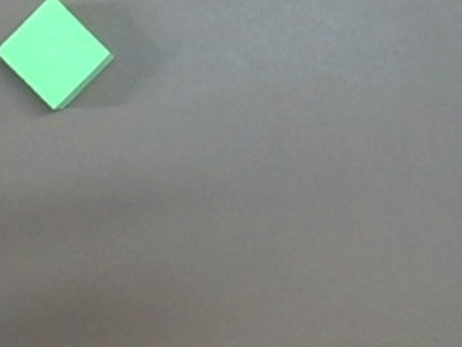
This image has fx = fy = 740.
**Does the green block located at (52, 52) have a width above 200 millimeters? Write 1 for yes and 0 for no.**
0

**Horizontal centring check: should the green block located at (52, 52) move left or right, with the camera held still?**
Right

